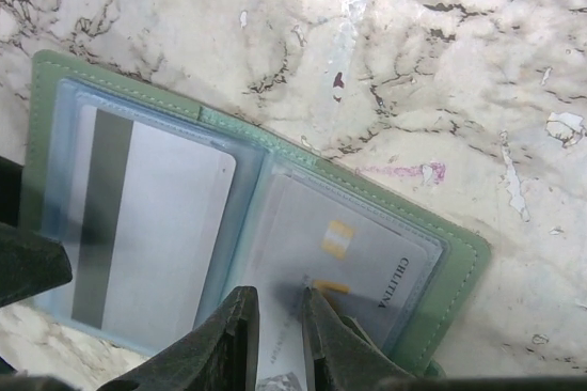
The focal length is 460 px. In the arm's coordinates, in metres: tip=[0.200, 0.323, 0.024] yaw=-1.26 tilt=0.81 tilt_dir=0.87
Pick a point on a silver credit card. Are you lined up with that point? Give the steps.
Silver credit card: pixel (353, 263)
Where the gripper would land if it went straight down: (291, 292)
Gap right in the picture ≈ 0.022 m
Gap up in the picture ≈ 0.012 m
Picture right, in the arm's axes = (cos(yaw), sin(yaw)) = (cos(-1.26), sin(-1.26)) = (0.306, -0.952)
Picture up, in the arm's axes = (-sin(yaw), cos(yaw)) = (0.952, 0.306)
Move = gap right · picture right + gap up · picture up = 0.022 · (0.306, -0.952) + 0.012 · (0.952, 0.306) = (0.018, -0.017) m
Goal = tip + move = (0.200, 0.323) + (0.018, -0.017) = (0.218, 0.306) m
Distance to move = √(0.018² + (-0.017)²) = 0.025 m
Lined up (within 0.02 m)? 0.025 ≥ 0.02, so no
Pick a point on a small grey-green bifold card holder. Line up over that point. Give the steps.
Small grey-green bifold card holder: pixel (448, 269)
Where the gripper would land if it went straight down: (291, 292)
Gap right in the picture ≈ 0.049 m
Gap up in the picture ≈ 0.013 m
Picture right, in the arm's axes = (cos(yaw), sin(yaw)) = (cos(-1.26), sin(-1.26)) = (0.306, -0.952)
Picture up, in the arm's axes = (-sin(yaw), cos(yaw)) = (0.952, 0.306)
Move = gap right · picture right + gap up · picture up = 0.049 · (0.306, -0.952) + 0.013 · (0.952, 0.306) = (0.027, -0.043) m
Goal = tip + move = (0.200, 0.323) + (0.027, -0.043) = (0.227, 0.280) m
Distance to move = √(0.027² + (-0.043)²) = 0.051 m
Lined up before moving (within 0.02 m)? 0.051 ≥ 0.02, so no
